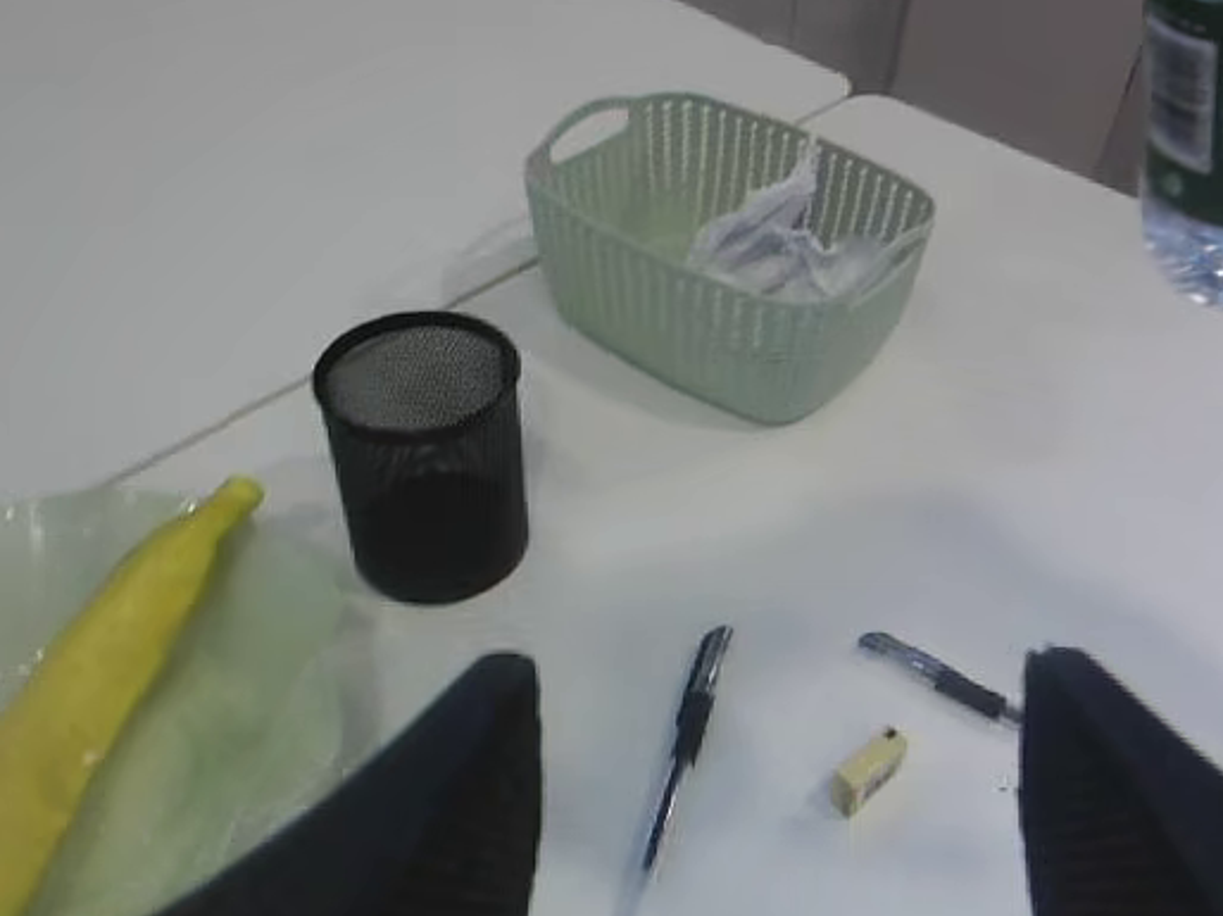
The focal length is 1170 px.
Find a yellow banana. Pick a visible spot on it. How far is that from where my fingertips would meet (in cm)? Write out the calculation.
Where the fingertips would meet: at (786, 731), depth ≈ 12.0 cm
Yellow banana: at (91, 676), depth ≈ 43.4 cm
Forward = object depth − fingertip depth = 43.4 − 12.0 = 31.4 cm
Right of the fingertips ≈ -24.9 cm
Down from the fingertips ≈ 6.1 cm
Distance = √(forward² + right² + down²) = √(31.4² + (-24.9)² + 6.1²) = 40.5 cm
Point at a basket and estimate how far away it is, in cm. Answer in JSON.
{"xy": [622, 208], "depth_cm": 71.7}
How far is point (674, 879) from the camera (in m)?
0.44
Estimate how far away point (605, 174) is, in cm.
69.6
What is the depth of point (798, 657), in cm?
52.1
